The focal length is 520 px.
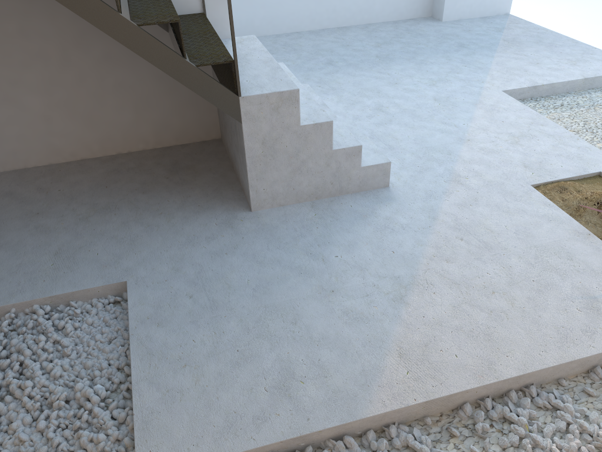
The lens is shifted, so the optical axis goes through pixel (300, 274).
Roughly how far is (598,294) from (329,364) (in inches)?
55.6

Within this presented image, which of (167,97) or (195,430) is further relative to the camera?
(167,97)

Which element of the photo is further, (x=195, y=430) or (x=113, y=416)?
(x=113, y=416)

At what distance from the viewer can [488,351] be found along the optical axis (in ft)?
7.59

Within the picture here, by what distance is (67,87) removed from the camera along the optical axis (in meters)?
3.59

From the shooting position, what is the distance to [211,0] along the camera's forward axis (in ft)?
11.5

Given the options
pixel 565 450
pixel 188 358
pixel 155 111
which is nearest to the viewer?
pixel 565 450

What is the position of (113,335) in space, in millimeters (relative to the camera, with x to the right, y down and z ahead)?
(-929, 301, 2575)

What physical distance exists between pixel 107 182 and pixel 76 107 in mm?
592

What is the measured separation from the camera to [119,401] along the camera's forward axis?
7.54ft

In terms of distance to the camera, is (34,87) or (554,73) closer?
(34,87)

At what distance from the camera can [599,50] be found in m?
5.50

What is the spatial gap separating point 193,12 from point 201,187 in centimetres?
119

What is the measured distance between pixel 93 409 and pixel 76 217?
154 centimetres

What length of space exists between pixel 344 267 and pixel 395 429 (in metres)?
0.97

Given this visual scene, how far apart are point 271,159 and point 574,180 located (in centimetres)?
205

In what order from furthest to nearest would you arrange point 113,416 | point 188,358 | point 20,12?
point 20,12, point 188,358, point 113,416

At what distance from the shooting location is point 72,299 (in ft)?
9.04

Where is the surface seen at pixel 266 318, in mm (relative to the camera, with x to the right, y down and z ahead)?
(-170, 209, 2525)

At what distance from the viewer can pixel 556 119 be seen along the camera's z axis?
445cm

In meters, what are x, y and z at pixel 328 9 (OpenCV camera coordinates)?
(0.34, -3.26, 6.38)

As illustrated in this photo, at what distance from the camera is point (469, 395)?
7.17 feet

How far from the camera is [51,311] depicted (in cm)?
276
